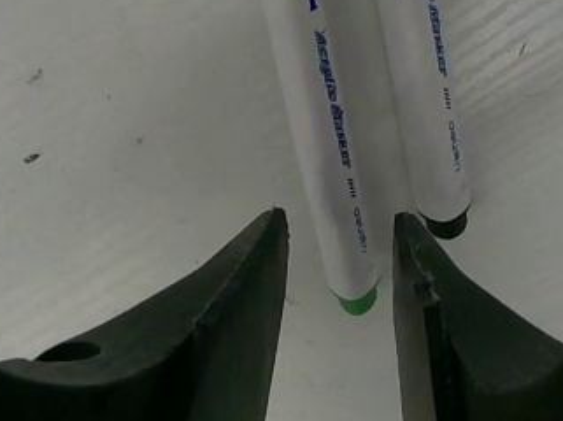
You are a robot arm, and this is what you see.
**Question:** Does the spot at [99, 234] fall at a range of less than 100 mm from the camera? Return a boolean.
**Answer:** false

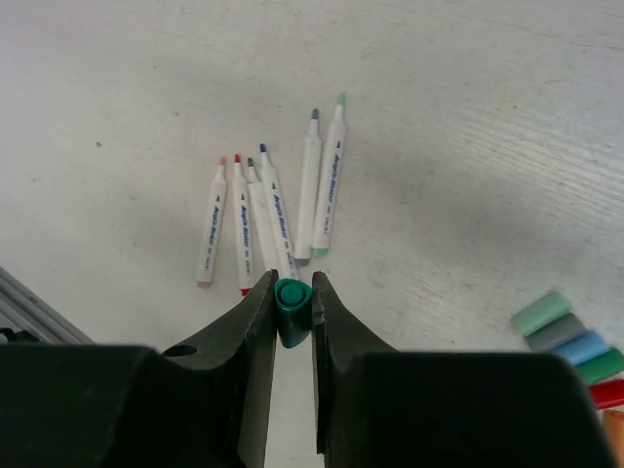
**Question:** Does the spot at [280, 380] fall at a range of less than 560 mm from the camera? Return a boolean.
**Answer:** true

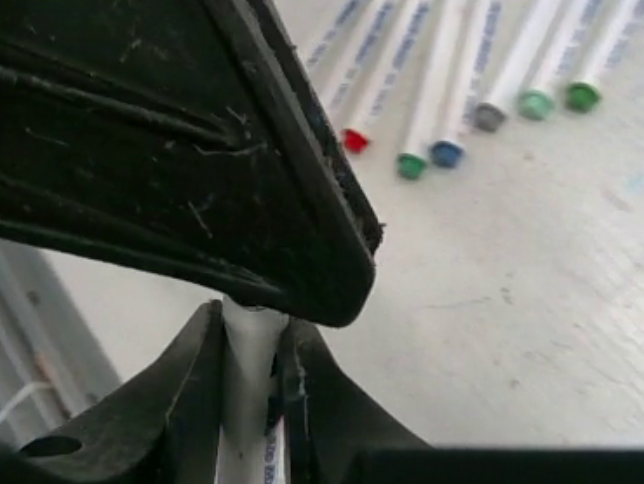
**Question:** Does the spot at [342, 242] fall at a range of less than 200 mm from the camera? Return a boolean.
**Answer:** true

